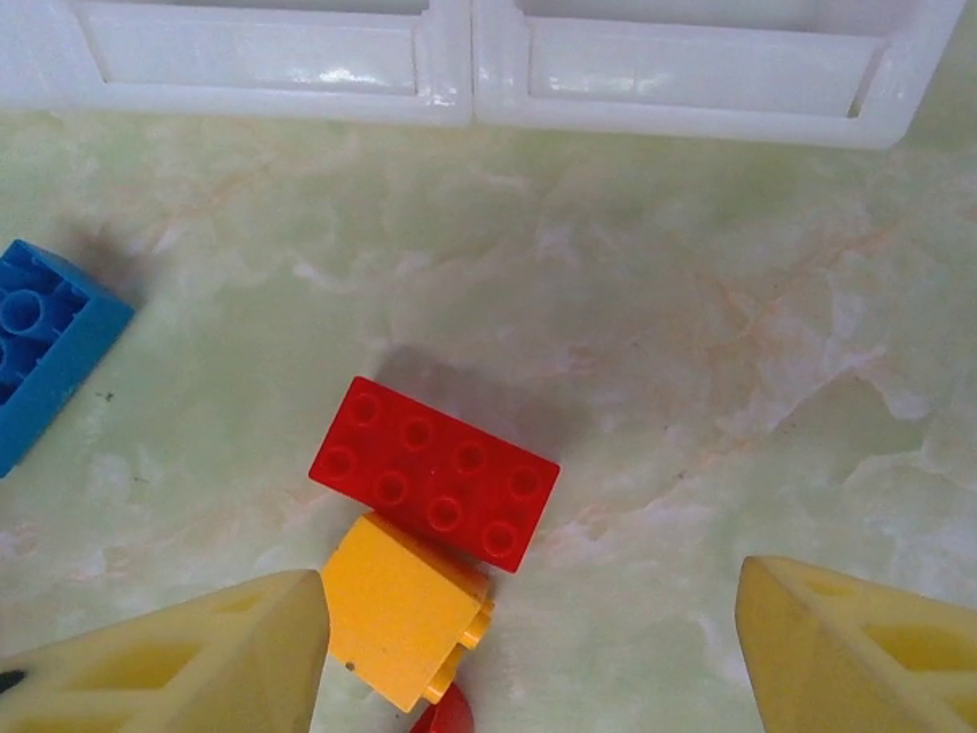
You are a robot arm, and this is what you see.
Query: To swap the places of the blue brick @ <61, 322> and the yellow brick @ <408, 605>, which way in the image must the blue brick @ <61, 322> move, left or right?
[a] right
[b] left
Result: a
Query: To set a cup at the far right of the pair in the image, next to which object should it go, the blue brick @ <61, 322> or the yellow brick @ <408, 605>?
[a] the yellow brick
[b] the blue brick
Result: a
